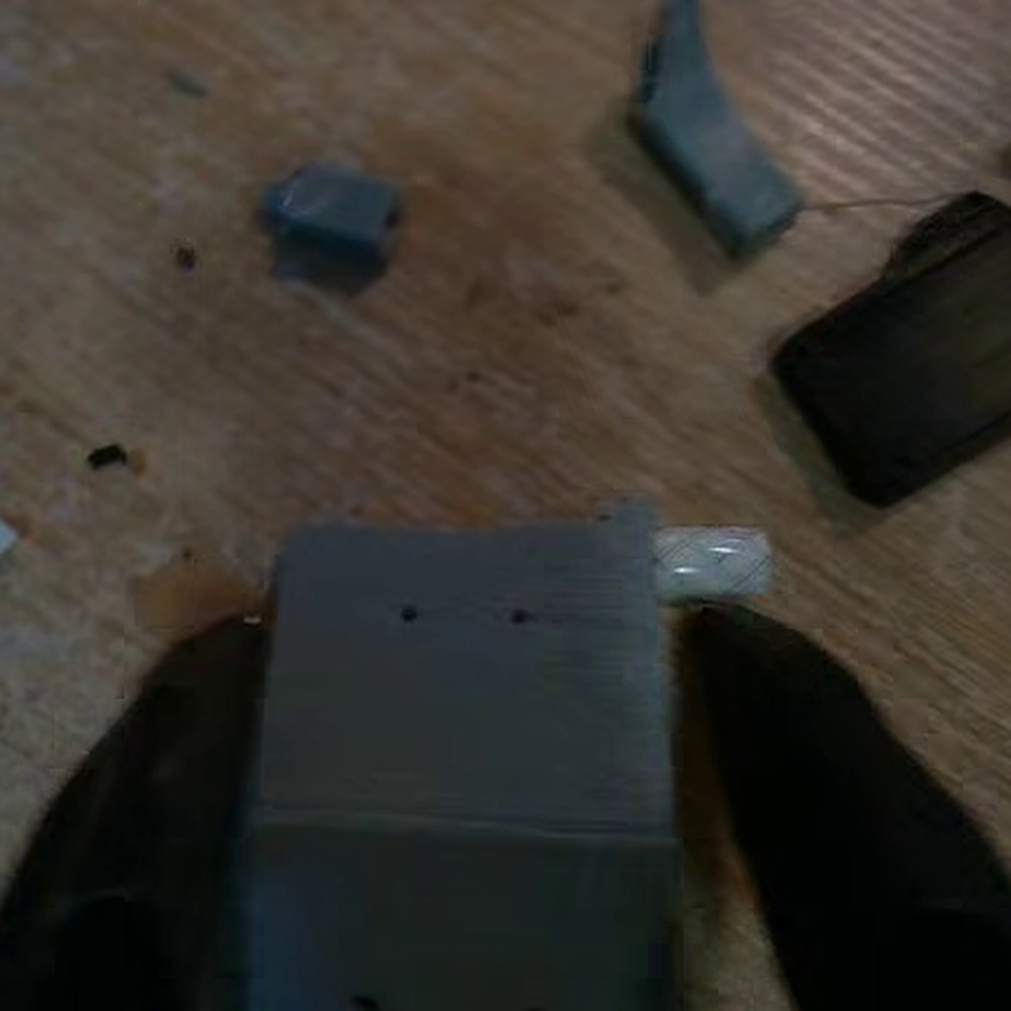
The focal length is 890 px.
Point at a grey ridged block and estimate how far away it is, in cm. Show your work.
Position in the image: (464, 824)
Edge pixels: (258, 776), (671, 776)
Span in the image = 671 − 258 = 413 px
Physical span ≈ 4.2 cm
Depth = focal length × physical span / span in the image = 890 × 4.2 / 413 = 9.1 cm
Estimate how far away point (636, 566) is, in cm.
9.8
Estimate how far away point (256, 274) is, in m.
0.118
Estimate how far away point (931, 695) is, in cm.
10.5
